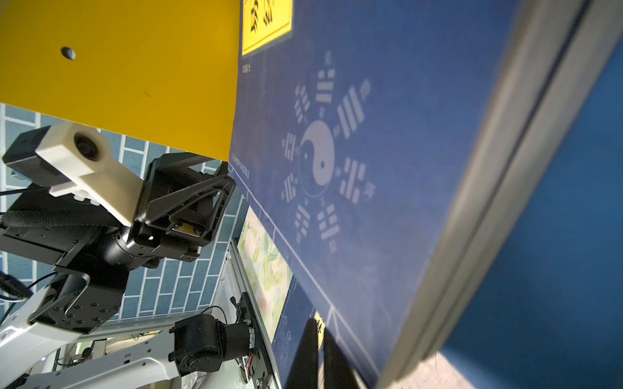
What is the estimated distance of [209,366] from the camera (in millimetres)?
392

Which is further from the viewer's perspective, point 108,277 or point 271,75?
point 108,277

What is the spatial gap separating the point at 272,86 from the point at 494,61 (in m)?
0.100

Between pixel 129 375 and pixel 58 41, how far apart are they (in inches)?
16.71

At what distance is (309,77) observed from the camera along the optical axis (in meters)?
0.084

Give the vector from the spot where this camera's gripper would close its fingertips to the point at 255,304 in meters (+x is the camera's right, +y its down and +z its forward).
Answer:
(-0.140, 0.167, 0.409)

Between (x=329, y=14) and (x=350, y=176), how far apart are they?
51mm

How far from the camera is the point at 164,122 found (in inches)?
6.30

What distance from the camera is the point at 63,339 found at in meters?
0.223

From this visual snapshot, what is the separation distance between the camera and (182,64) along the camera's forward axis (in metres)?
0.153

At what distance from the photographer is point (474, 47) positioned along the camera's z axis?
0.128 ft

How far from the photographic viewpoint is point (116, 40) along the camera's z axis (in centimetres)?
13.4

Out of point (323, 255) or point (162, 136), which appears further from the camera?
point (162, 136)

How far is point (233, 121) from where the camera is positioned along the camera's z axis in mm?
180

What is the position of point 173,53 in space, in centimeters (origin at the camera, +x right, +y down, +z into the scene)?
(-9.7, -9.5, 14.8)

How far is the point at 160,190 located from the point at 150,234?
3.7cm

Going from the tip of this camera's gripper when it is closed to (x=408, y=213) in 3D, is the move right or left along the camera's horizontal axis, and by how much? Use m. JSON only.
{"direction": "right", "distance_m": 0.022}

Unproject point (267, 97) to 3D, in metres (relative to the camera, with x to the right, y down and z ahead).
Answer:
(-0.027, -0.054, 0.120)

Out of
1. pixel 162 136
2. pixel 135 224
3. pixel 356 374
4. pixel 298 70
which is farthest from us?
pixel 135 224

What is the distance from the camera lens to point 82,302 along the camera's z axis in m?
0.217

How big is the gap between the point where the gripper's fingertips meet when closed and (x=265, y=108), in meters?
0.107

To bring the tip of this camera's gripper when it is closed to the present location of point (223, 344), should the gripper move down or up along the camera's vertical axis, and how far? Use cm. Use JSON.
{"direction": "down", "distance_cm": 20.2}

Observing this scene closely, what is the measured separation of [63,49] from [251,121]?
10.7 cm

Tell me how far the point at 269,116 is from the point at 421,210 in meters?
0.096

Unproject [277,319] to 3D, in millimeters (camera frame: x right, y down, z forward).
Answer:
(-76, 209, 421)

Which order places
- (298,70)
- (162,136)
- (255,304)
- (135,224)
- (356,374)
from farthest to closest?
1. (255,304)
2. (135,224)
3. (162,136)
4. (298,70)
5. (356,374)

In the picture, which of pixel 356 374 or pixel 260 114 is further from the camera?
pixel 260 114
